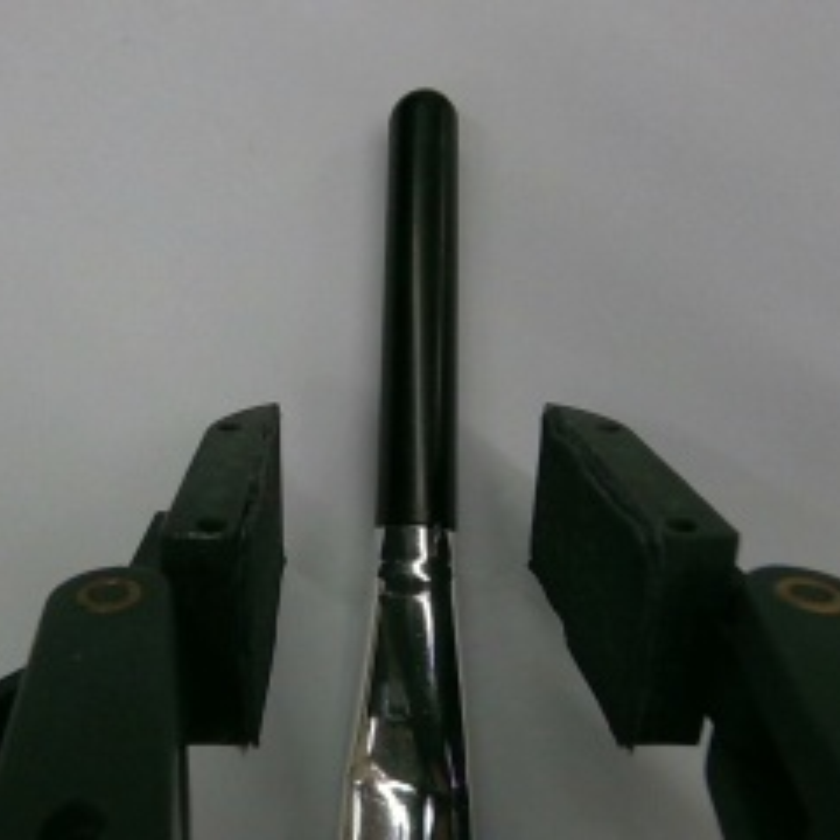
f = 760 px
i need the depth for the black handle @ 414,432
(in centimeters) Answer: 11
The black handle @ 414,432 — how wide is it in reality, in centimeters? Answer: 1
